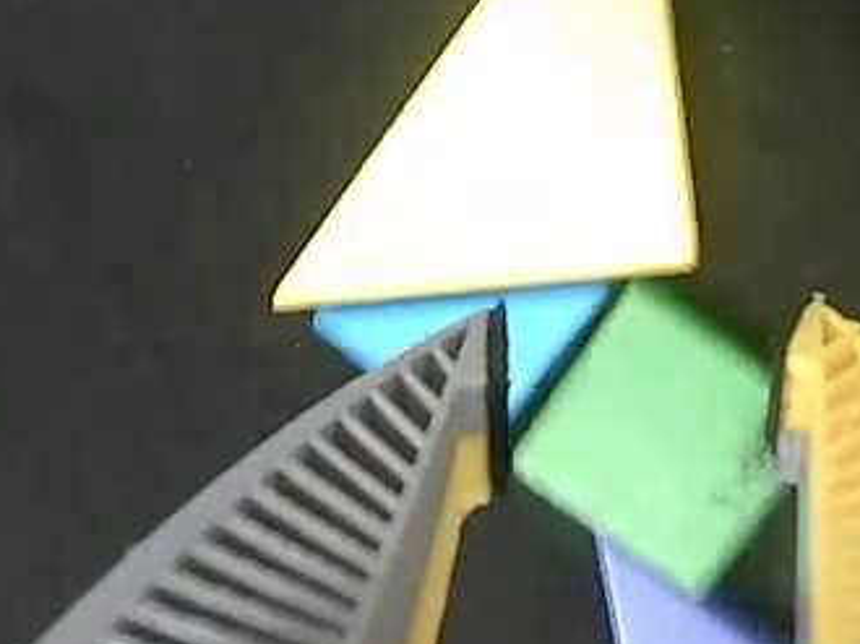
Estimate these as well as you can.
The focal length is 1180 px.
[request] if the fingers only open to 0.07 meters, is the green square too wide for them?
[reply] no
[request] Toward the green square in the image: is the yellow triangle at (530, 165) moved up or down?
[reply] down
